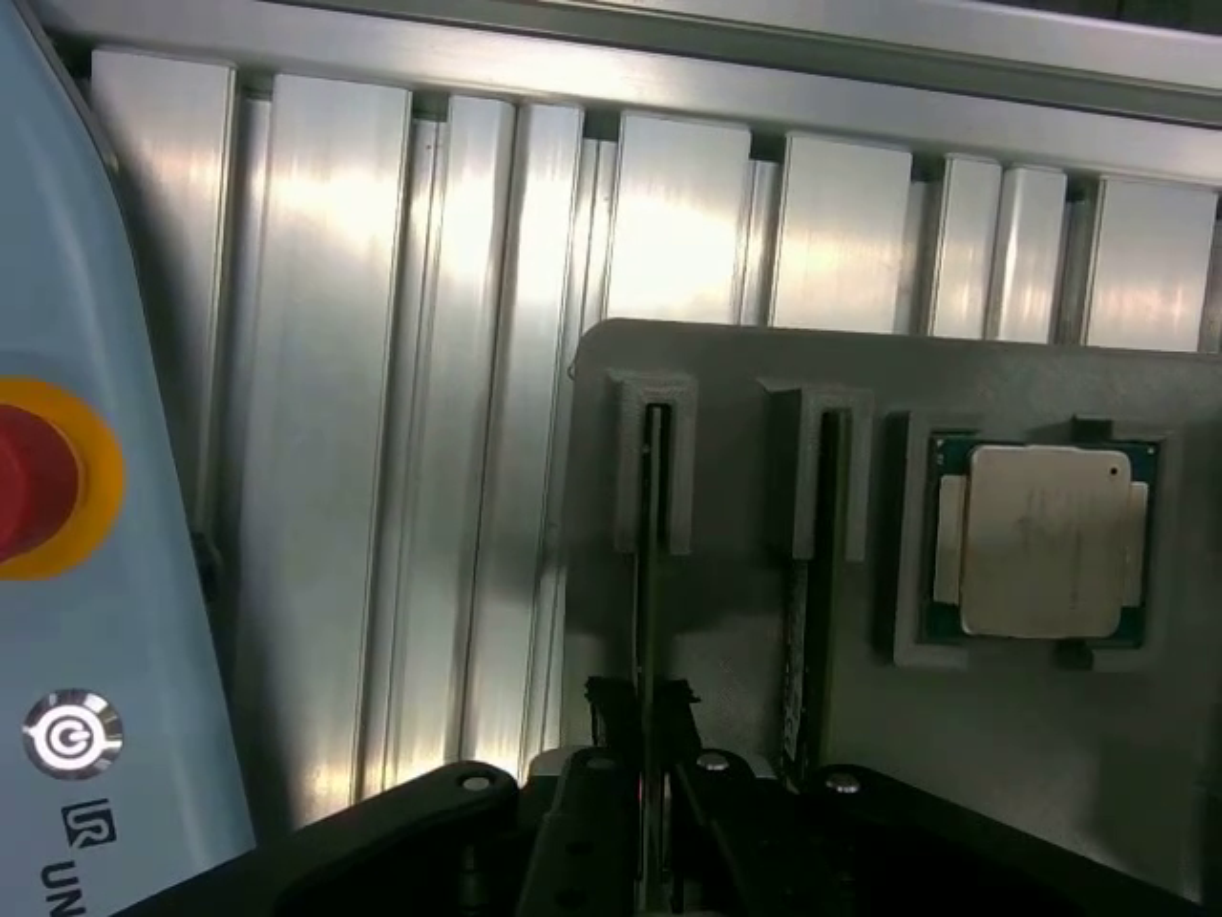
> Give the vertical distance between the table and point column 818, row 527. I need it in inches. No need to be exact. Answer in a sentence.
It's 1 in up.
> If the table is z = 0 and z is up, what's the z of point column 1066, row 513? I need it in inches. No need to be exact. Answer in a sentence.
Its height is 1 in.
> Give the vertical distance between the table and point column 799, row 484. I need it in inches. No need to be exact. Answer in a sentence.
Its height is 1 in.
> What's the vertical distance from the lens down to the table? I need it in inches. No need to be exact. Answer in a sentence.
The camera is at 7 in.
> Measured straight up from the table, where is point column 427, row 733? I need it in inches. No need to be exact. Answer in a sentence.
It's 0 in up.
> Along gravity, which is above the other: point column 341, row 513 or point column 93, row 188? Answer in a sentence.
It's point column 93, row 188.
